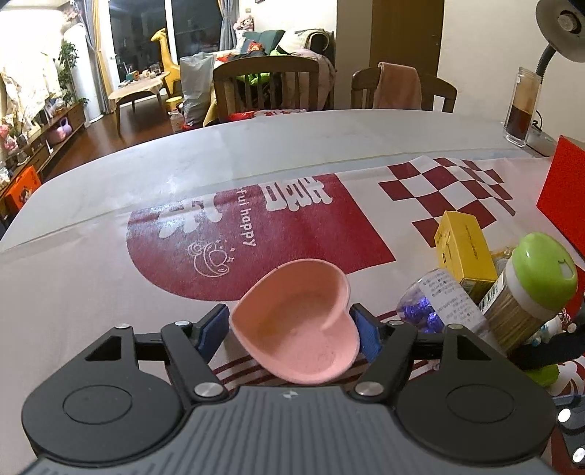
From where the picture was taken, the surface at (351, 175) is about 11.0 inches away.
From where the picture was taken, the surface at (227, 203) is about 9.7 inches away.
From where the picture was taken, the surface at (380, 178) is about 10.8 inches away.
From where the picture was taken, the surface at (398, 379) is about 2.6 inches away.
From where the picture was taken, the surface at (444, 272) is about 5.4 inches away.
